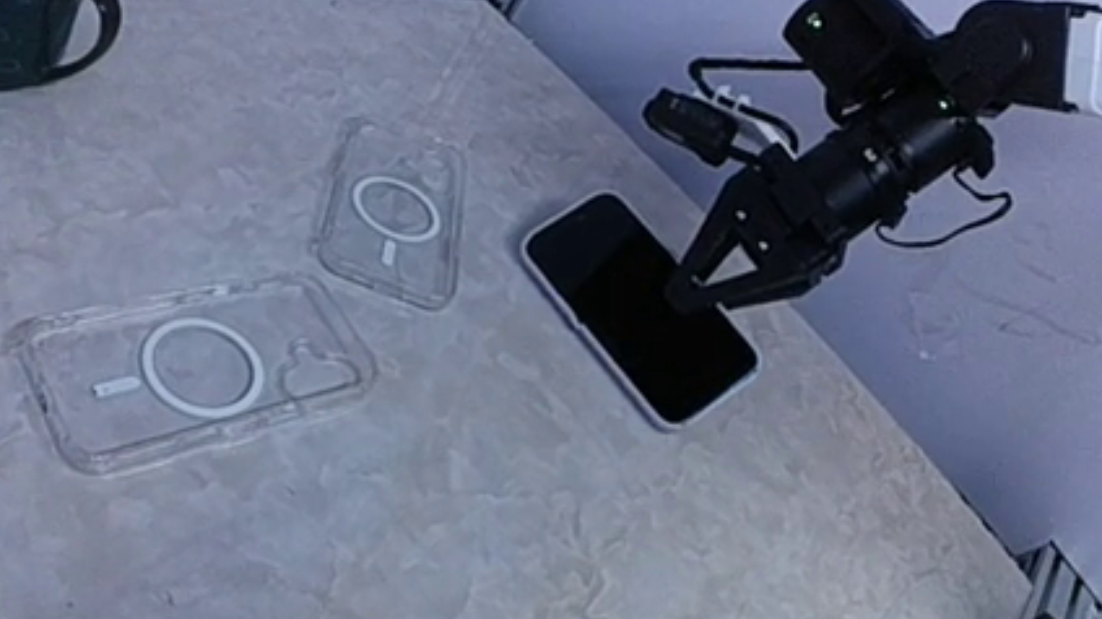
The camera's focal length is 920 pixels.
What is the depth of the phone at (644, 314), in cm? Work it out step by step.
Real size ~ 15.2 cm
Endpoints: (559, 215), (716, 399)
Apparent size = sqrt((716 - 559)**2 + (399 - 215)**2) = 242 px
Depth = focal length * real size / apparent size = 920 * 15.2 / 242 = 57.8 cm
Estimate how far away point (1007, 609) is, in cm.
60.0
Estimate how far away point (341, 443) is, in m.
0.39
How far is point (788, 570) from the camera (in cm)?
49.7
